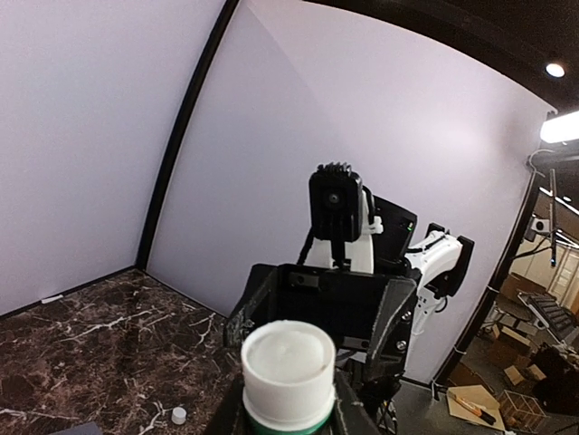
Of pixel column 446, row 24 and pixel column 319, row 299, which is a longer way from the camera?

pixel column 446, row 24

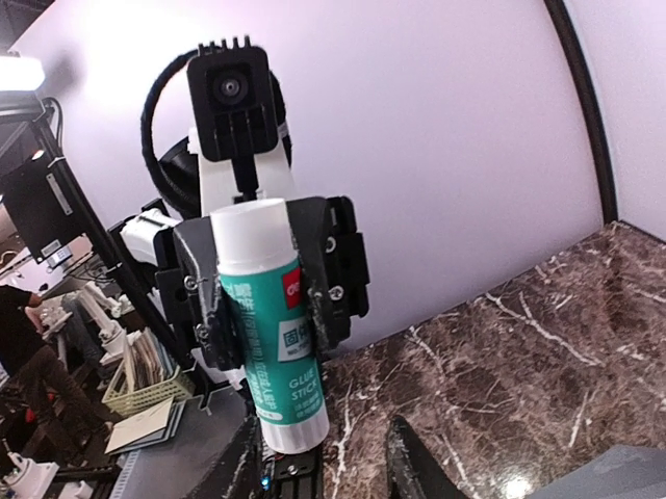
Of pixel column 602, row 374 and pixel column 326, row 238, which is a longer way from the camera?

pixel column 602, row 374

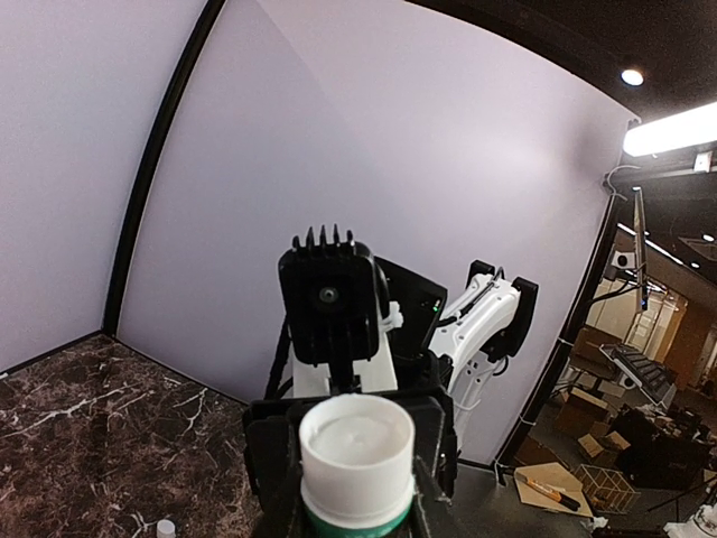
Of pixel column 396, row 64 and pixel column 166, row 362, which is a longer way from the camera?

pixel column 166, row 362

